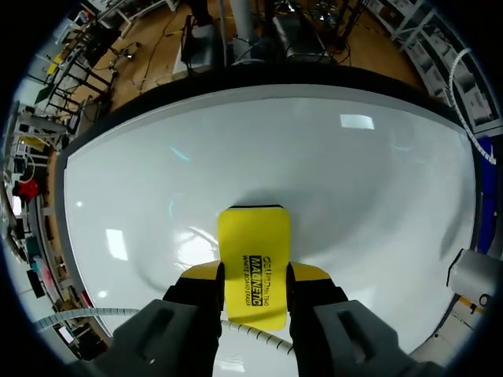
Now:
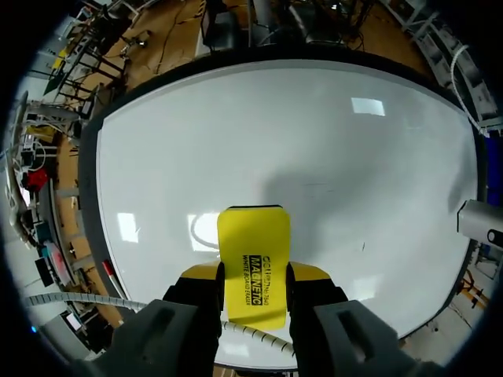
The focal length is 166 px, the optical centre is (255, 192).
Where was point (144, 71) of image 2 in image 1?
[129, 87]
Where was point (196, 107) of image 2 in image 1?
[127, 166]
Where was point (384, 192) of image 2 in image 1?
[349, 267]
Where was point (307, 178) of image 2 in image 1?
hidden
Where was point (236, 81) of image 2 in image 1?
[162, 131]
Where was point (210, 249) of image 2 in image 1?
hidden
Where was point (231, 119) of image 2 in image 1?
[155, 184]
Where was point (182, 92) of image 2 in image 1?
[117, 144]
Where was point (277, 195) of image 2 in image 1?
hidden
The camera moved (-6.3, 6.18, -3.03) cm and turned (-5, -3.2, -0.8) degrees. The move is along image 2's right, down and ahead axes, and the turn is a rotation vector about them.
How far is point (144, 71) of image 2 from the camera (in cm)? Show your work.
Same point in image 1: (129, 87)
Lens distortion: too large to triangulate
Depth ~ 100.6 cm
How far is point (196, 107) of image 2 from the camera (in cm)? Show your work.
Same point in image 1: (127, 166)
Lens distortion: too large to triangulate
Depth ~ 18.1 cm
